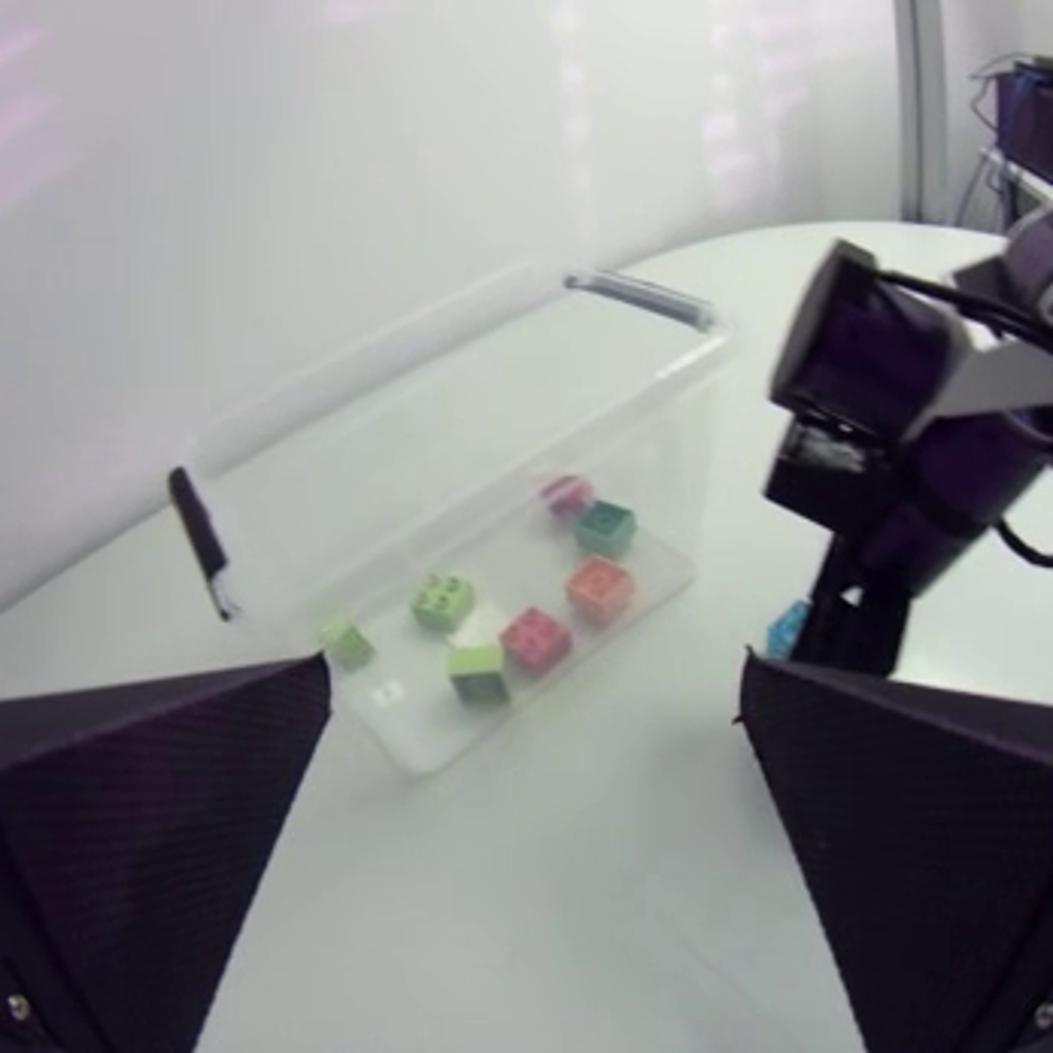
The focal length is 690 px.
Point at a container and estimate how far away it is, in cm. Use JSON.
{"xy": [511, 414], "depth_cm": 48.1}
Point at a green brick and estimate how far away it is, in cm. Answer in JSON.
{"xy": [444, 602], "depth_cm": 30.6}
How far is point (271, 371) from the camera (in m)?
0.675
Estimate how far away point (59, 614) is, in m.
0.548
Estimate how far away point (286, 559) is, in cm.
41.4
